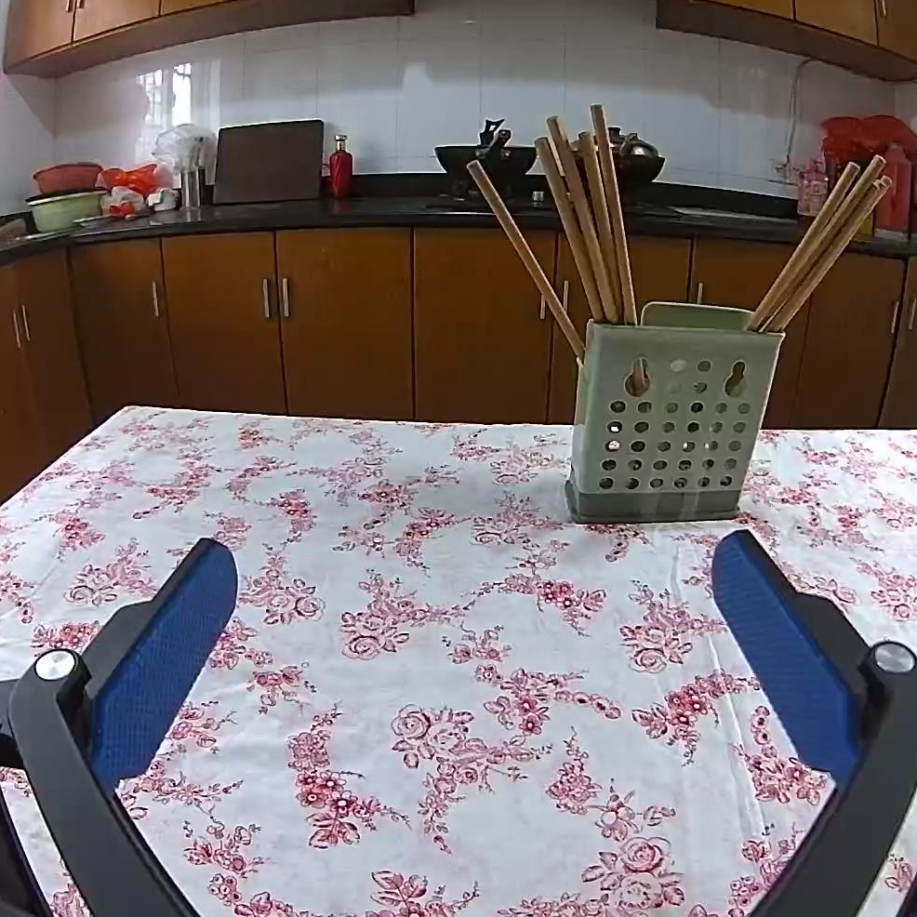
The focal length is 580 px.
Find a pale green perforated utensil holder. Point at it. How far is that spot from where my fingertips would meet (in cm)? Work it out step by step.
Where the fingertips would meet: at (474, 525), depth ~ 13.1 cm
Pale green perforated utensil holder: at (665, 440), depth ~ 35.9 cm
Ahead = object depth - fingertip depth = 35.9 - 13.1 = 22.8 cm
Right of the fingertips ~ 12.4 cm
Down from the fingertips ~ 0.7 cm
Straight-line distance = sqrt(ahead**2 + right**2 + down**2) = sqrt(22.8**2 + 12.4**2 + 0.7**2) = 26.0 cm
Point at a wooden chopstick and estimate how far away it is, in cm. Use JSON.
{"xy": [547, 151], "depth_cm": 27.5}
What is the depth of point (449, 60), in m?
1.79
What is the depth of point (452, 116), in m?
1.86
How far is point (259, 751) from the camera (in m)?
0.19
